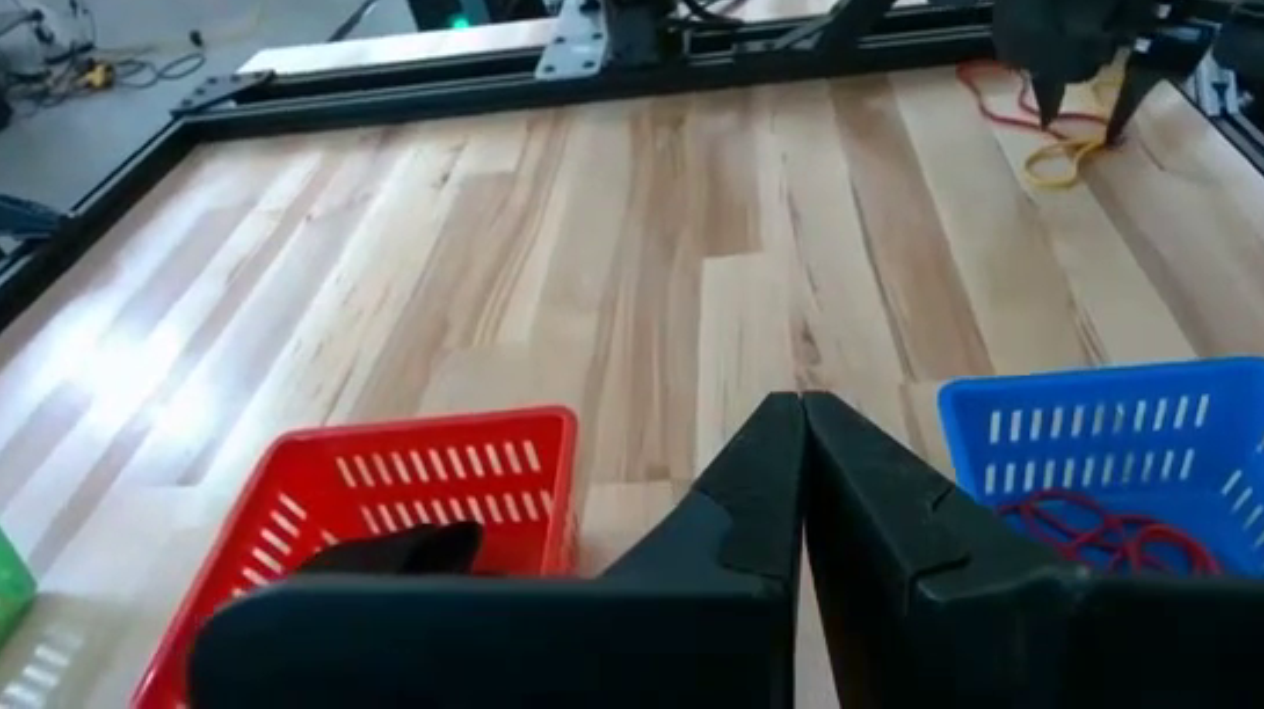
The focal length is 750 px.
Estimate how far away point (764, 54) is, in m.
0.55
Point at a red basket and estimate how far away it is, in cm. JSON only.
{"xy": [365, 501], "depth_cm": 28.1}
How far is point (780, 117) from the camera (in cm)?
52.5
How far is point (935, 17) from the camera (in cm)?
57.8
